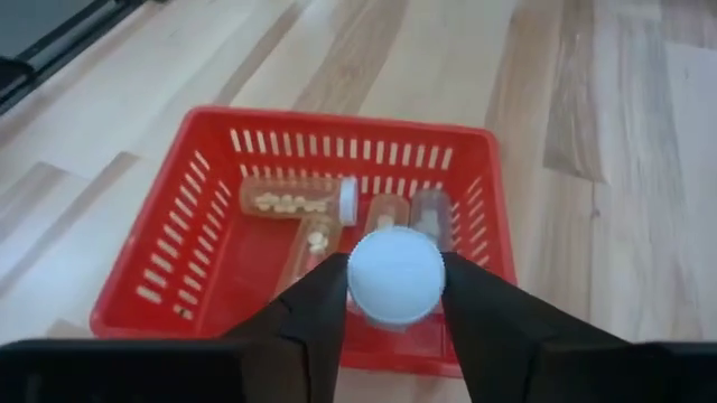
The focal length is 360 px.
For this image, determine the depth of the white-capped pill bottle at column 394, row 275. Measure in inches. Depth: 3.7 inches.
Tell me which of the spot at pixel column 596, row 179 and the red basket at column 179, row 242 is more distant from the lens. The spot at pixel column 596, row 179, by depth.
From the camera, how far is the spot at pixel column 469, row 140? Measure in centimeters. I'd say 18.1 centimeters.
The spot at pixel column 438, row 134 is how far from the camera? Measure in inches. Close to 7.2 inches.
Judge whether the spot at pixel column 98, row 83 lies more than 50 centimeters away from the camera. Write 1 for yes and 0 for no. 0
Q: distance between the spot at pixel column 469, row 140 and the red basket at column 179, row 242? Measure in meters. Estimated: 0.149 meters.
